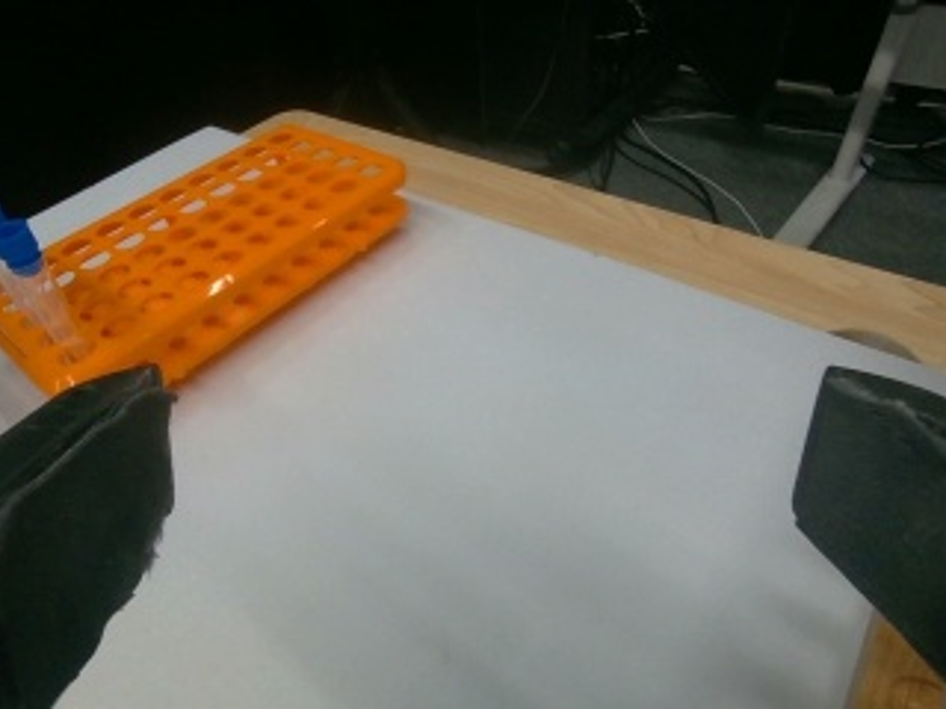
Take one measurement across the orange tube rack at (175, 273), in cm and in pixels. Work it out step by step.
Actual size ≈ 24.2 cm
Edges: (22, 365), (398, 159)
Size in pixels = √((398 − 22)² + (365 − 159)²) = 429 px
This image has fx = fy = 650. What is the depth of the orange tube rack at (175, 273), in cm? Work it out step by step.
Depth = focal length × actual size ÷ size in pixels = 650 × 24.2 ÷ 429 = 36.7 cm
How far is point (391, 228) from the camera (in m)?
0.416
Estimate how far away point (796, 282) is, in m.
0.385
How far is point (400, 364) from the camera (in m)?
0.343
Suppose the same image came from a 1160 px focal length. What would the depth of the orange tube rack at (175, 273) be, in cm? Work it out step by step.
Depth = focal length × actual size ÷ size in pixels = 1160 × 24.2 ÷ 429 = 65.4 cm
